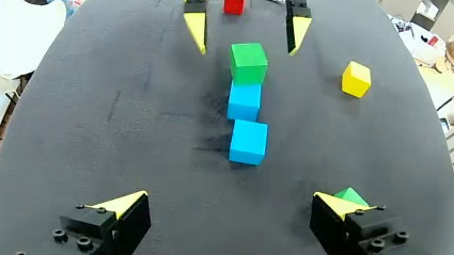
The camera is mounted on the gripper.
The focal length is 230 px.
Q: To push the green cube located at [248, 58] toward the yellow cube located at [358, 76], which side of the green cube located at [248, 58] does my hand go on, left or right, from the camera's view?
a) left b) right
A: a) left
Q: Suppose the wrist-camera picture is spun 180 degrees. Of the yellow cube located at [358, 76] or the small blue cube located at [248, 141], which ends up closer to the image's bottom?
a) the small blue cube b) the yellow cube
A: b) the yellow cube
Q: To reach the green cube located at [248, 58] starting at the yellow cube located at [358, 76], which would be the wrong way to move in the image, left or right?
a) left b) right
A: b) right
